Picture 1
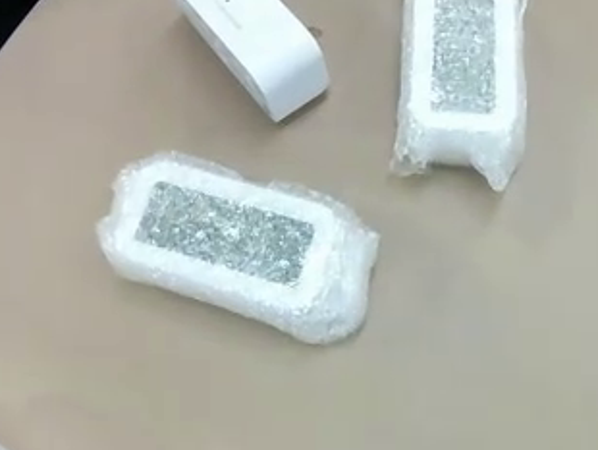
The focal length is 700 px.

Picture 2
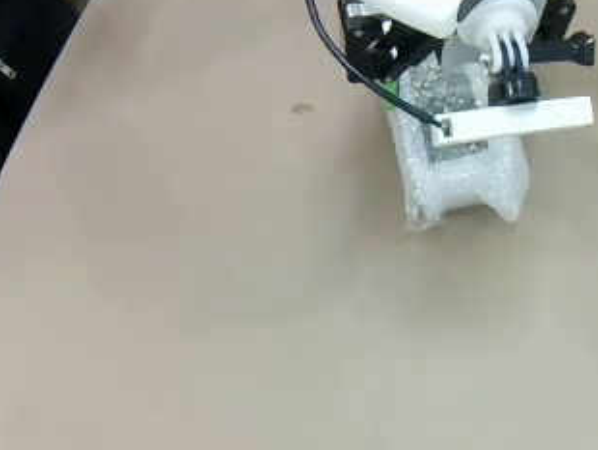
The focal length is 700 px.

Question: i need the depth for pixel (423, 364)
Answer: 45.6 cm

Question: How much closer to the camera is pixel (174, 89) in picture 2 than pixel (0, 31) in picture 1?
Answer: 16.8 cm

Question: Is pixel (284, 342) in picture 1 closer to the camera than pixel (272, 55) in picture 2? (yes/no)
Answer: Yes

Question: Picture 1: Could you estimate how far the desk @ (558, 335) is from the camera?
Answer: 42.6 cm

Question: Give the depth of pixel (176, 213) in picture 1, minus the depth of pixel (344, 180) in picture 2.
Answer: -8.1 cm

